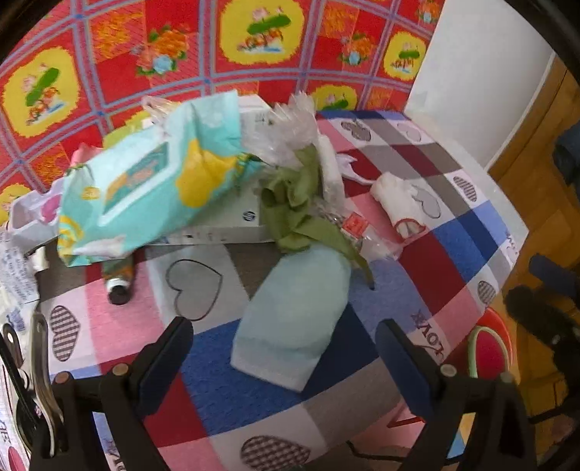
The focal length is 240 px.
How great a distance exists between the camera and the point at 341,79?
13.31 inches

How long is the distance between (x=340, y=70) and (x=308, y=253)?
0.329m

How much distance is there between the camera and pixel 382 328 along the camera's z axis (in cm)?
10.2

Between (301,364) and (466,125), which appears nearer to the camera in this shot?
(301,364)

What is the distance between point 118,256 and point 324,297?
6.07 inches

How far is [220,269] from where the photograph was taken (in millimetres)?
191

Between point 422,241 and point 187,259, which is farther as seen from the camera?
point 422,241

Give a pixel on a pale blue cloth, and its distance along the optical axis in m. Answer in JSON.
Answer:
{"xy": [296, 318], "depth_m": 0.158}

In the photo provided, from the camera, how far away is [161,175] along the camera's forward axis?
156 millimetres

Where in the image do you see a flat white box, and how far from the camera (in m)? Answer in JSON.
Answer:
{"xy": [231, 225], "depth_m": 0.181}

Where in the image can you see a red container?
(489, 345)

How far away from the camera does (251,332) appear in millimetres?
152

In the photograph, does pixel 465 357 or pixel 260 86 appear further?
pixel 465 357

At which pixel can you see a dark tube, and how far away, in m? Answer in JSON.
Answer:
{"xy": [119, 283], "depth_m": 0.154}

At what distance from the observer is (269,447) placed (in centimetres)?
11.5

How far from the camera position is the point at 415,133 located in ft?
1.302

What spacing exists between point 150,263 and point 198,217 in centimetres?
6.5

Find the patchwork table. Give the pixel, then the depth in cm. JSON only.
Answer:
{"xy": [439, 260], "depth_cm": 23.0}

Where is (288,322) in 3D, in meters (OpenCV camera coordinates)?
(-0.001, 0.060, 0.156)

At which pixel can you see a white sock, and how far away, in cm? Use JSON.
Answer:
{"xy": [400, 198], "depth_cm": 22.7}

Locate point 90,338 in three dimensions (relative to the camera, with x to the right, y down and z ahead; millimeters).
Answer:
(-172, 85, 134)

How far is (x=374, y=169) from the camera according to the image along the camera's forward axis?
29.7 cm

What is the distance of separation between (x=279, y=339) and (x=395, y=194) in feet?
0.600
